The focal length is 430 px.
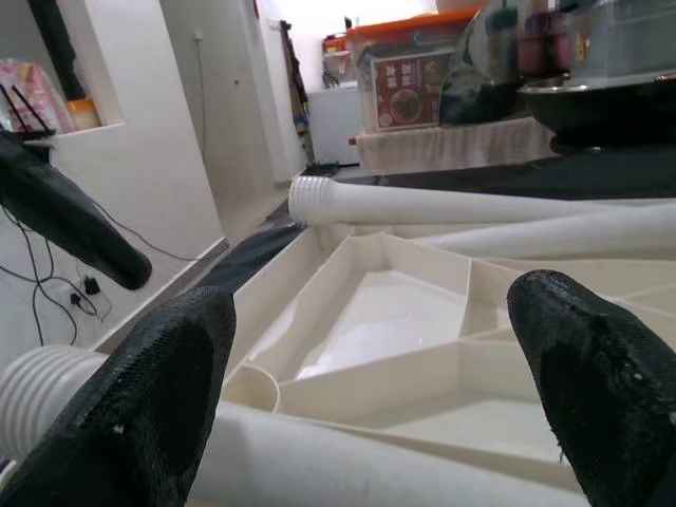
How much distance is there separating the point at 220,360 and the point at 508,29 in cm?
113.3

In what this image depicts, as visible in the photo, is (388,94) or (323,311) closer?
(323,311)

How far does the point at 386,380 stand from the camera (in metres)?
0.221

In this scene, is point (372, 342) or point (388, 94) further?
point (388, 94)

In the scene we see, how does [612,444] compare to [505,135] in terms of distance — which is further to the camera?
[505,135]

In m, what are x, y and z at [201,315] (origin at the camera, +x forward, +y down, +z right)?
(0.084, 0.013, -0.027)

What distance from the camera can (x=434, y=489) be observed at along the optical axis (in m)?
0.153

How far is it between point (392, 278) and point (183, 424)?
0.276m

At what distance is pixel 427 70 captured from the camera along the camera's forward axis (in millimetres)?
1041

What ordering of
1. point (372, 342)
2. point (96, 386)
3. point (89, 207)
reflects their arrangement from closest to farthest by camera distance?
point (96, 386), point (89, 207), point (372, 342)

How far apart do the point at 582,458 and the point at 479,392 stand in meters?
0.146

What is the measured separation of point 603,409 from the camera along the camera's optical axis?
67 millimetres

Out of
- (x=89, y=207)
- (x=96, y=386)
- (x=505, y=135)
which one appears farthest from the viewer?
(x=505, y=135)

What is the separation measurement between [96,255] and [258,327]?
123 mm

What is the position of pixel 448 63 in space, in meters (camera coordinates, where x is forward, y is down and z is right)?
(1.021, -0.445, 0.261)

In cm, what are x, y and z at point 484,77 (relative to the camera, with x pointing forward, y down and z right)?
(101.3, -40.9, 34.4)

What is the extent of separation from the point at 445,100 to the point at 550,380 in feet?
3.477

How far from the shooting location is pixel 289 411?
220mm

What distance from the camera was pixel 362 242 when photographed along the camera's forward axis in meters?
0.361

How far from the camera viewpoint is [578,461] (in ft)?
0.249

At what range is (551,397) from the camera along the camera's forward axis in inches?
3.23

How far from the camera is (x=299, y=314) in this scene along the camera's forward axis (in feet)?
0.942

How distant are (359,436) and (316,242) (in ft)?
0.738
